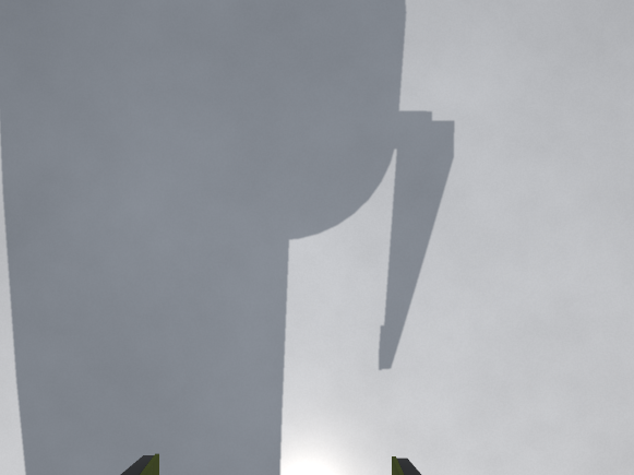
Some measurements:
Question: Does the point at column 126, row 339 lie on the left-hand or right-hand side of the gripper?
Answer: Left for the point at column 126, row 339.

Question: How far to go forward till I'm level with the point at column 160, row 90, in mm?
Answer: Around 36 mm to go.

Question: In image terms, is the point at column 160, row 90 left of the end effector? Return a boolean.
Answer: true

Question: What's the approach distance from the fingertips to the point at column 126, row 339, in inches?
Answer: That'd be 1.4 in.

